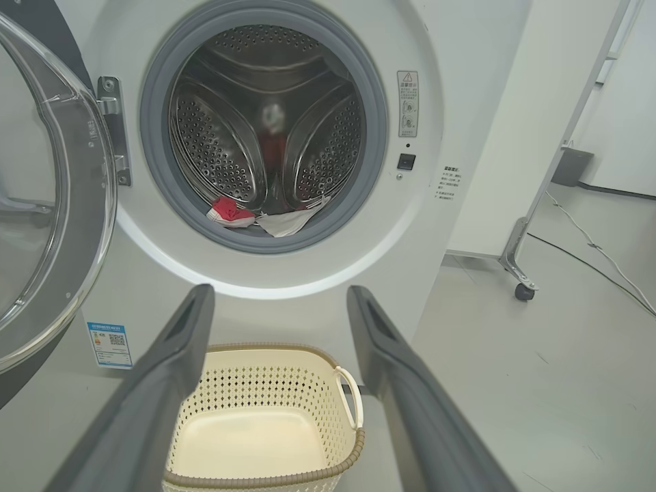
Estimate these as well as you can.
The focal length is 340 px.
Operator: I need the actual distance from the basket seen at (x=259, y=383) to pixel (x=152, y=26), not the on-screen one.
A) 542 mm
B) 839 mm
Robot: A
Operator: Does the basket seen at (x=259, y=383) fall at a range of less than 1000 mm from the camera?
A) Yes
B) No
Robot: A
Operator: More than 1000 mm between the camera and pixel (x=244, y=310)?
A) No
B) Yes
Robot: A
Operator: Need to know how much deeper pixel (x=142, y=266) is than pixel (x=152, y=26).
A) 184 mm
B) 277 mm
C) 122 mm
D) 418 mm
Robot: C
